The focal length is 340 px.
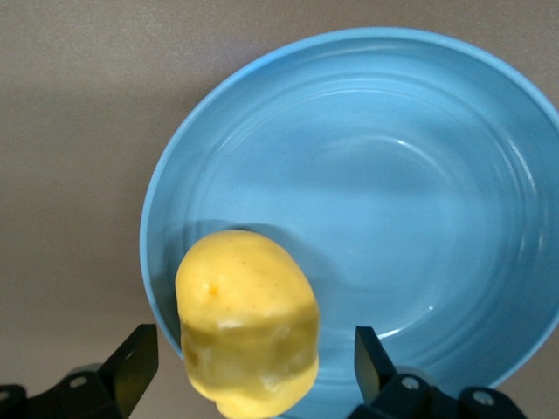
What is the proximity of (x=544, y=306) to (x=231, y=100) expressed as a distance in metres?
0.175

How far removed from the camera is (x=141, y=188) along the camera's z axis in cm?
16.7

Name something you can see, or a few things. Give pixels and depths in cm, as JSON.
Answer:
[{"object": "potato", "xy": [246, 321], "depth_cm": 13.3}]

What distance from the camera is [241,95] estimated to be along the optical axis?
13.8 centimetres

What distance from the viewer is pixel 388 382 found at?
11.1 cm

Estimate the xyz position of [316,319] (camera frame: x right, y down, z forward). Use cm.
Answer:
(1.5, 4.7, 14.8)

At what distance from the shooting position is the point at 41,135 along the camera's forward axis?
0.160 meters

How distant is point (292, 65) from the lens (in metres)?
0.134

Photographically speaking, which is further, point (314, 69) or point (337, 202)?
point (337, 202)

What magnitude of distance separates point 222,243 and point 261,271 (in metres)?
0.021

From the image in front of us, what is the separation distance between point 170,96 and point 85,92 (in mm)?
39

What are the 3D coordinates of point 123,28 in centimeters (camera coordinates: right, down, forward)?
(-6.8, -7.9, 14.4)

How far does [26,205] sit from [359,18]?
0.183 metres

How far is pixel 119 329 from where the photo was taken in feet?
0.639

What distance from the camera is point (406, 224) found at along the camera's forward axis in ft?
0.547

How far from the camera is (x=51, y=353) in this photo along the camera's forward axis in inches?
7.92

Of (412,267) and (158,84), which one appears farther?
(412,267)
